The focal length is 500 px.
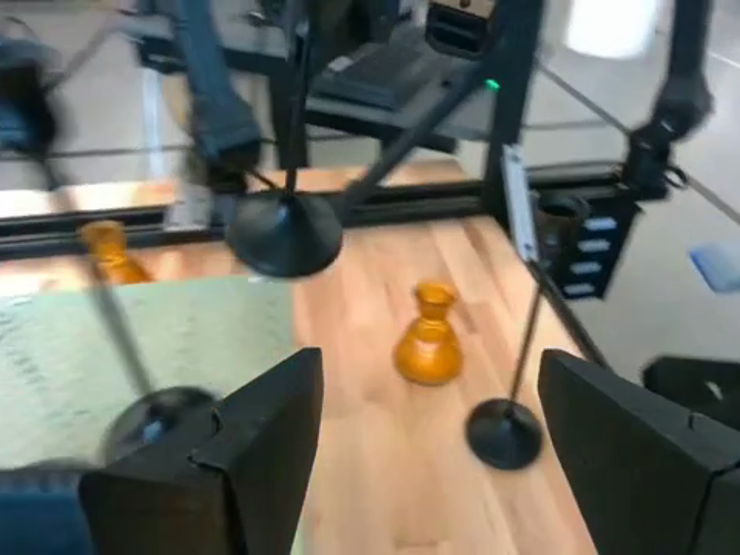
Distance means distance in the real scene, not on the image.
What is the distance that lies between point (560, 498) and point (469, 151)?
0.626 meters

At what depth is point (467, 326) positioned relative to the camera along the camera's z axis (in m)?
0.549

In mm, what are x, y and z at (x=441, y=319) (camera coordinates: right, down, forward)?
(68, 40, 472)

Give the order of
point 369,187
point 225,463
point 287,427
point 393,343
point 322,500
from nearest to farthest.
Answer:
point 225,463, point 287,427, point 322,500, point 393,343, point 369,187

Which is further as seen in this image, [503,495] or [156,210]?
[156,210]

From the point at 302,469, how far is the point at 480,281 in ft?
1.772

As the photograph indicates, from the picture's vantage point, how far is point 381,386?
485 mm

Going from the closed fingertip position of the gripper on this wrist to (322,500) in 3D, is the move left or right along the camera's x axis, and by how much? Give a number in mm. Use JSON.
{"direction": "left", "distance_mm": 52}

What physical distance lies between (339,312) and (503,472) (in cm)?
24.5

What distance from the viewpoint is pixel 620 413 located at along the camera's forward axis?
7.4 centimetres

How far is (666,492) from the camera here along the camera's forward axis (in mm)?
64

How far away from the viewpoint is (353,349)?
0.522 m

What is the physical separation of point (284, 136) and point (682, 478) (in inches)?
35.52

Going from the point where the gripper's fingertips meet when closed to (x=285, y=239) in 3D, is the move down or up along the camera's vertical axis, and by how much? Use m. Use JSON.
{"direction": "up", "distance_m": 0.043}

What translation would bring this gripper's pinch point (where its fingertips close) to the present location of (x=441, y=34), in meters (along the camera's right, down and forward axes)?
(0.027, -0.159, 0.175)

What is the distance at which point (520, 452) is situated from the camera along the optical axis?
422mm

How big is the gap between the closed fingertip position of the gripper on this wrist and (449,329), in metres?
0.382

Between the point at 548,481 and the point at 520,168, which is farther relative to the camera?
the point at 520,168

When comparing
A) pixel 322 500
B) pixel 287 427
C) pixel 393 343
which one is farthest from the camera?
pixel 393 343

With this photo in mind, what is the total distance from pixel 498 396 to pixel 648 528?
16.64 inches

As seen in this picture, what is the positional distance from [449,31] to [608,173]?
1.878 feet

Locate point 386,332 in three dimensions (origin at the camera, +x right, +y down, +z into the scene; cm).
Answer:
(1.8, 5.9, 54.0)

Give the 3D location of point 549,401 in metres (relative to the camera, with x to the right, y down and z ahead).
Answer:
(0.036, 0.025, 0.100)

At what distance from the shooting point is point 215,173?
61.4 centimetres

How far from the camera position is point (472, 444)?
0.429 meters

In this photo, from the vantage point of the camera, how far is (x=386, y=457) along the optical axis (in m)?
0.427
